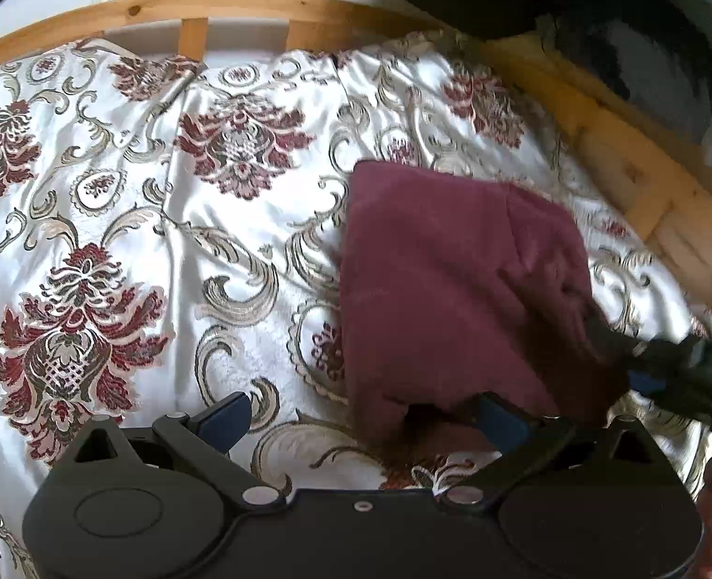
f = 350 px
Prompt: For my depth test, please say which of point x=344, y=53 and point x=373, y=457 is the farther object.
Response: point x=344, y=53

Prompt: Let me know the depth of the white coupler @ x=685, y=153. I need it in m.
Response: This photo doesn't show any white coupler.

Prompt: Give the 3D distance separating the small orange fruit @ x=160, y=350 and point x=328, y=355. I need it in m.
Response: I don't see a small orange fruit.

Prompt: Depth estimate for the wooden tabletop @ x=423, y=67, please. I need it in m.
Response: I can't spot any wooden tabletop.

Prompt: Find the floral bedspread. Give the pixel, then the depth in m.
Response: x=172, y=222, 0.268 metres

